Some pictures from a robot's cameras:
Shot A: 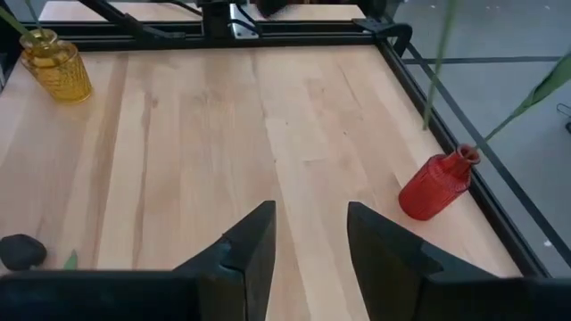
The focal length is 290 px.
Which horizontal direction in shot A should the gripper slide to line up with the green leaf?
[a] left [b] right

a

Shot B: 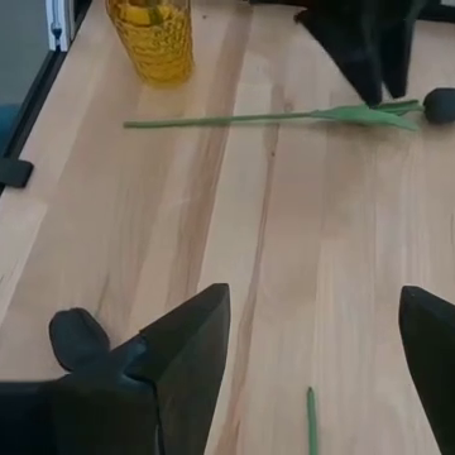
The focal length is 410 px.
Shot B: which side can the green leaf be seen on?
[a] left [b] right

b

